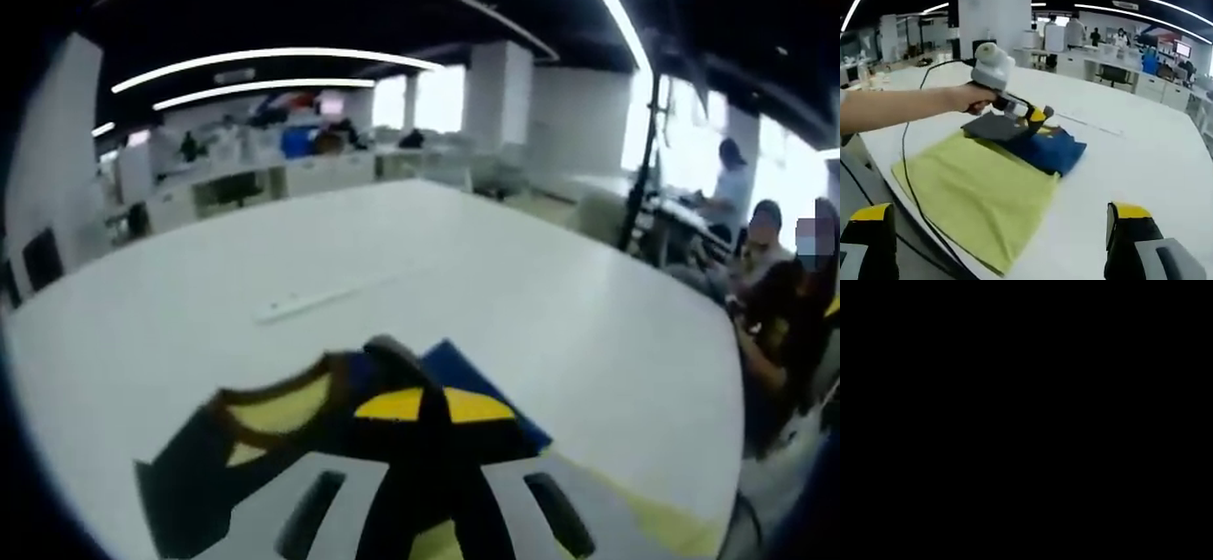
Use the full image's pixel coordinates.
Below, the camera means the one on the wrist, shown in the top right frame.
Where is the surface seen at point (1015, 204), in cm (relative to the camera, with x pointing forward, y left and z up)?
(33.2, 1.8, -12.3)

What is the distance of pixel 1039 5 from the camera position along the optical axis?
5.488 metres

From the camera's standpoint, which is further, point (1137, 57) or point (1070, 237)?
point (1137, 57)

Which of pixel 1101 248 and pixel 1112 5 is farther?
pixel 1112 5

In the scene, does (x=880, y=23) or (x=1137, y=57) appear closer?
(x=1137, y=57)

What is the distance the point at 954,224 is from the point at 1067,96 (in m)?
0.741

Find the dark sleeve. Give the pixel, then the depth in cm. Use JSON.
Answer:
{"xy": [991, 127], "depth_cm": 56.1}

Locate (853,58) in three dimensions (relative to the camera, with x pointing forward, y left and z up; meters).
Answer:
(3.221, 5.114, 2.392)

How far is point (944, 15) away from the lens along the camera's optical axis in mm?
4643

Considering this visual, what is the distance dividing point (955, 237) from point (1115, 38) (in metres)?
6.253

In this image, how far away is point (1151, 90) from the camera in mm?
1879

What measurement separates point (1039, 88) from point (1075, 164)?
59.4 cm

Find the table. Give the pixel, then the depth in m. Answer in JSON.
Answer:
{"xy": [1143, 169], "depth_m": 0.433}

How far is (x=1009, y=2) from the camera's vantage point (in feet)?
8.042

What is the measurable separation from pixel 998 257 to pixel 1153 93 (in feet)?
8.071

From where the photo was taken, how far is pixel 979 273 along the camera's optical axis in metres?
0.217

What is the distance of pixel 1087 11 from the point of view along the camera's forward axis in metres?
5.350

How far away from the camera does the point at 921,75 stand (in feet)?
3.689

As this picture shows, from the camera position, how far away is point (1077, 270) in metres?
0.229
